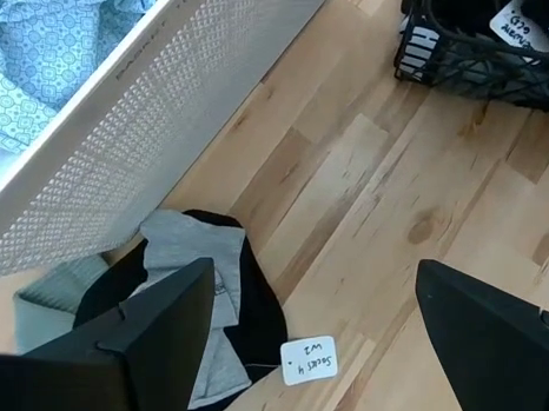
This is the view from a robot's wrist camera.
Question: Compared with the black cloth at (x=258, y=336), is the gripper farther left?
1) Yes
2) No
Answer: 2)

Question: Looking at the frame, which way is the black cloth at (x=258, y=336) from the light blue cloth at (x=1, y=57), up or down?
1) down
2) up
Answer: 1)

Question: is the light blue cloth at (x=1, y=57) left of the gripper?
1) No
2) Yes
Answer: 2)

Question: Would the fingertips undershoot the light blue cloth at (x=1, y=57) if the gripper advanced 6.2 centimetres?
1) No
2) Yes
Answer: 2)

